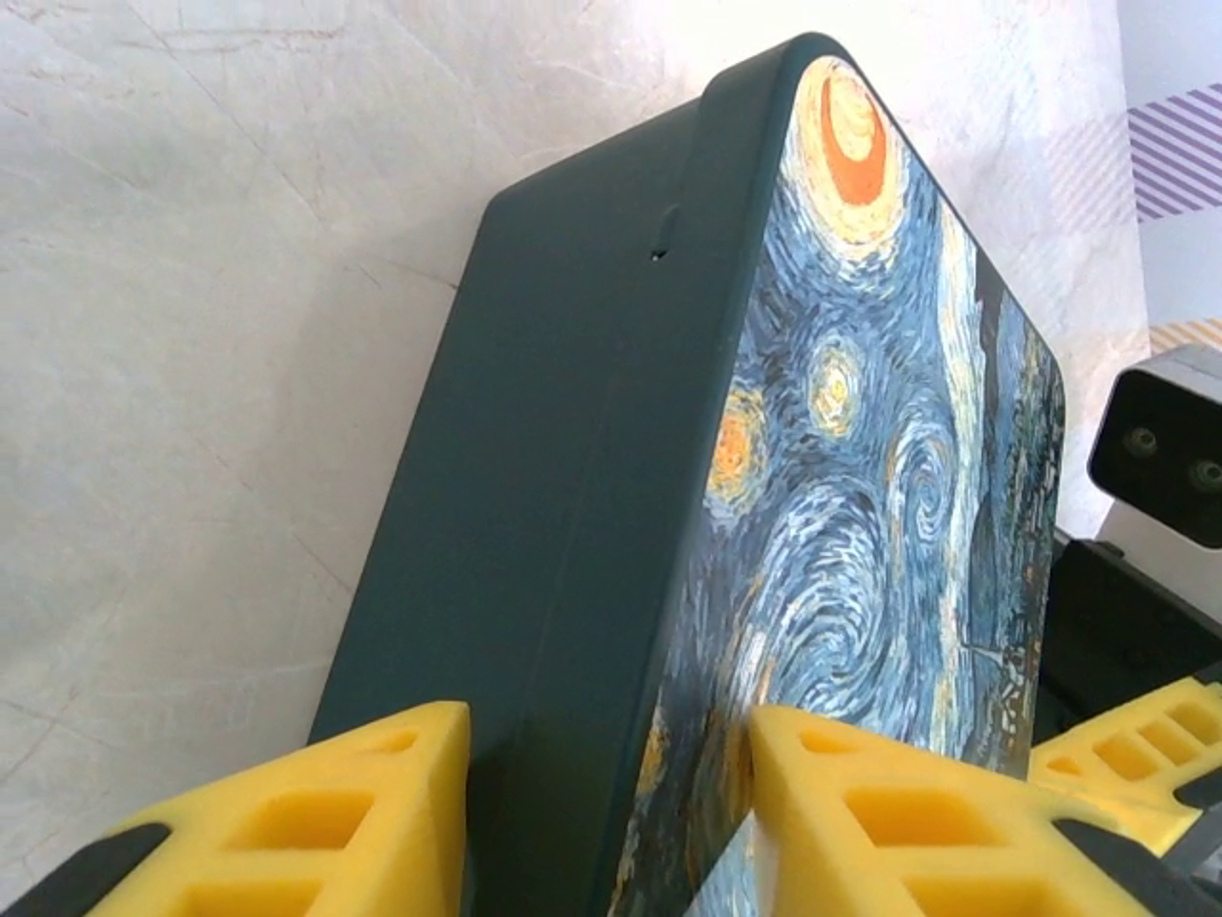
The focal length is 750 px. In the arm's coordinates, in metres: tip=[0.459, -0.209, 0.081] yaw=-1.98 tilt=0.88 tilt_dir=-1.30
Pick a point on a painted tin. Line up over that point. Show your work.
Painted tin: pixel (575, 440)
Going straight down, the gripper lands at: (606, 745)
Gap right in the picture ≈ 0.004 m
Gap up in the picture ≈ 0.039 m
Picture right, in the arm's axes = (cos(yaw), sin(yaw)) = (cos(-1.98), sin(-1.98)) = (-0.398, -0.917)
Picture up, in the arm's axes = (-sin(yaw), cos(yaw)) = (0.917, -0.398)
Move = gap right * picture right + gap up * picture up = 0.004 * (-0.398, -0.917) + 0.039 * (0.917, -0.398) = (0.034, -0.019) m
New position = tip + move = (0.459, -0.209) + (0.034, -0.019) = (0.493, -0.228) m
Length of the move = sqrt(0.034^2 + (-0.019)^2) = 0.039 m
Lined up before the move (within 0.02 m)? 0.039 >= 0.02, so no
